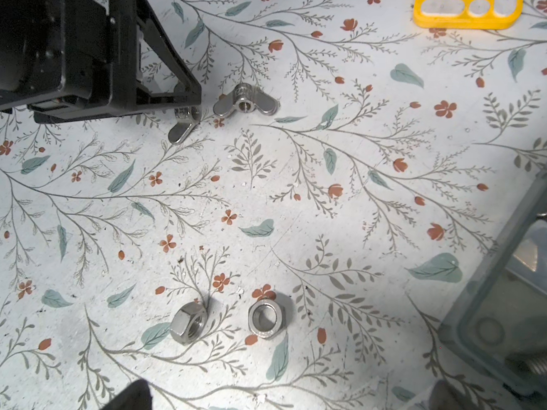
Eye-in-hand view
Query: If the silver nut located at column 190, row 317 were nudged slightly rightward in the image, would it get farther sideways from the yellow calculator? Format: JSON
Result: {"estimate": "no"}
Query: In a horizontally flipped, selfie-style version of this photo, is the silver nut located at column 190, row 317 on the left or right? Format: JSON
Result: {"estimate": "right"}
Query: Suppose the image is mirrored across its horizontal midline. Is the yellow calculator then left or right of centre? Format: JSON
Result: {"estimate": "right"}
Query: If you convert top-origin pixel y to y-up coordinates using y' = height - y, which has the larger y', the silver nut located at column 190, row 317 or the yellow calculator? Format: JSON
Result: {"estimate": "the yellow calculator"}
